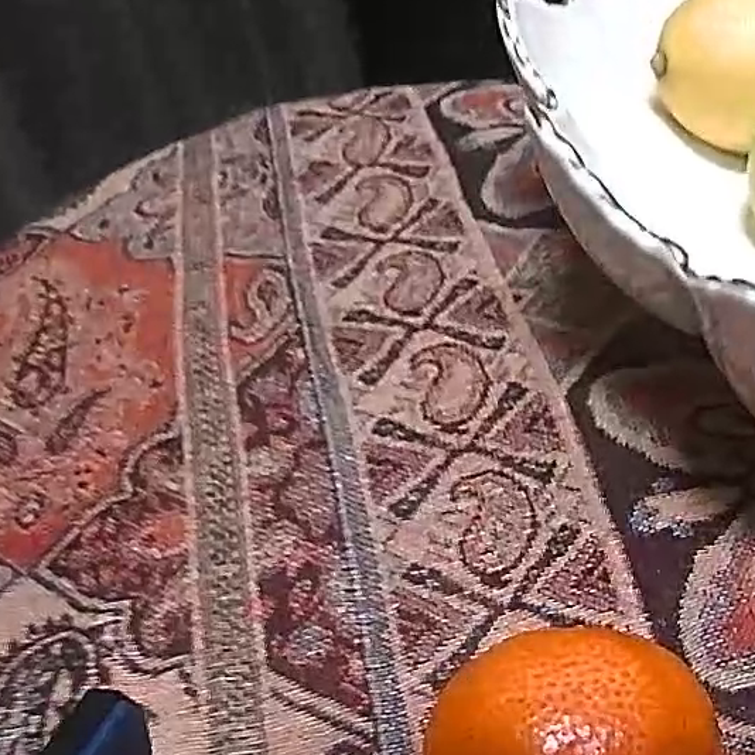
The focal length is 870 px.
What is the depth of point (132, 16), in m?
0.394
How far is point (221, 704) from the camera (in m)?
0.166
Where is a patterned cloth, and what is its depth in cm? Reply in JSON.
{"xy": [304, 412], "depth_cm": 21.3}
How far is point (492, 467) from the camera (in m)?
0.196
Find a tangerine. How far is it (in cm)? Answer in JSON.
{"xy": [571, 750], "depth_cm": 11.5}
